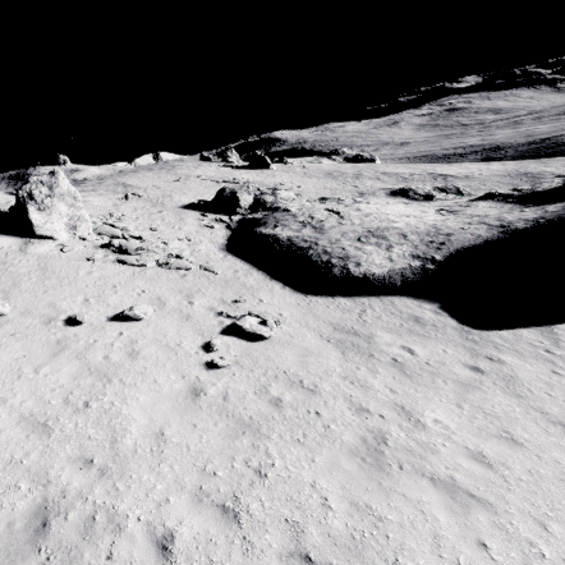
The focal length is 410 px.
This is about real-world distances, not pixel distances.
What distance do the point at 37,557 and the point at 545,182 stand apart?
117ft

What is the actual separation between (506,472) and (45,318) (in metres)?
12.4

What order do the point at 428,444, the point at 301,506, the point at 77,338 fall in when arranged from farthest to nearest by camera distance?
the point at 77,338 > the point at 428,444 > the point at 301,506

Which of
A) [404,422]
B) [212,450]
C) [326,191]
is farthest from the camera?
[326,191]

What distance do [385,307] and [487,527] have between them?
34.7 ft

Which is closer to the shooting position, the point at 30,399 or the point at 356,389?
the point at 30,399

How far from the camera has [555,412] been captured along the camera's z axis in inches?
387

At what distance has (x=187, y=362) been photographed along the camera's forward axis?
1094cm

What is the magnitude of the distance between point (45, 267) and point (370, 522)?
14826 millimetres

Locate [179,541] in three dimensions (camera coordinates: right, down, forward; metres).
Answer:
(-1.54, 3.85, 5.87)

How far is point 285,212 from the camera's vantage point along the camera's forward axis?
85.0 ft

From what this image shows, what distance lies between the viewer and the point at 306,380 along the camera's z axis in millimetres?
10605

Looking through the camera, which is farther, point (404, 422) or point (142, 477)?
point (404, 422)

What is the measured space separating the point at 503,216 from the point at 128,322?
64.5 ft

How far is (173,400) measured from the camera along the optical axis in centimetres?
927

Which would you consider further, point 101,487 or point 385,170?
point 385,170

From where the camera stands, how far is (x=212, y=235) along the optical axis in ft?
80.7

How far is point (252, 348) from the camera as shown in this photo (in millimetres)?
12224

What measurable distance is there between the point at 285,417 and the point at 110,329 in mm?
6306

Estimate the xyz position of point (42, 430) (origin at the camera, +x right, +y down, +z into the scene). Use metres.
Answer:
(-4.82, 2.96, 7.74)

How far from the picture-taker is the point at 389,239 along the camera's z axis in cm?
2086

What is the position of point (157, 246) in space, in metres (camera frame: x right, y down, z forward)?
(-6.13, -1.78, 19.58)

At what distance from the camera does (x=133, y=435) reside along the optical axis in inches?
316
